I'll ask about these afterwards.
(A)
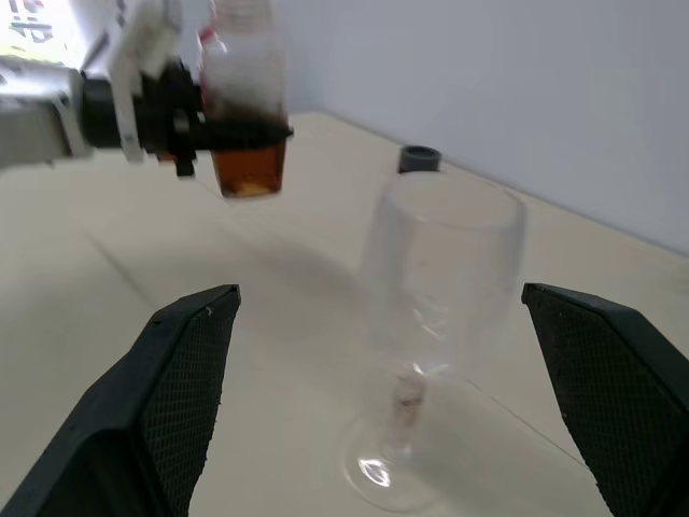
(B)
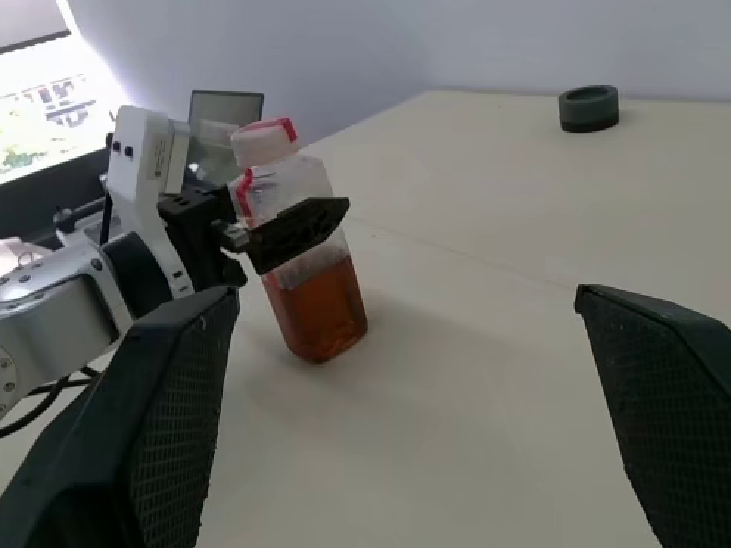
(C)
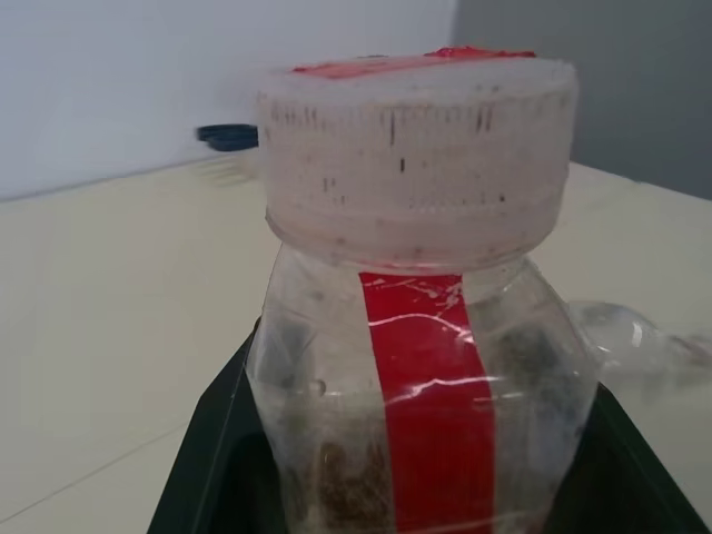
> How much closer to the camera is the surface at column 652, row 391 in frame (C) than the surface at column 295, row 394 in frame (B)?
11.0 centimeters.
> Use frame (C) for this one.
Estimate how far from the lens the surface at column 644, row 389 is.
26.5 centimeters.
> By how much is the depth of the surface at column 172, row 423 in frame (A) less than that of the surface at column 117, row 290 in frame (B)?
23.3 centimeters.
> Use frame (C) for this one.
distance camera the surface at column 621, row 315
31.8 centimeters.
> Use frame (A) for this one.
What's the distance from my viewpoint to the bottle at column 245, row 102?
26.7 centimeters.
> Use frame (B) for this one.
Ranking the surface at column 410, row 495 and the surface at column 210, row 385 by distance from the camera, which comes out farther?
The surface at column 410, row 495.
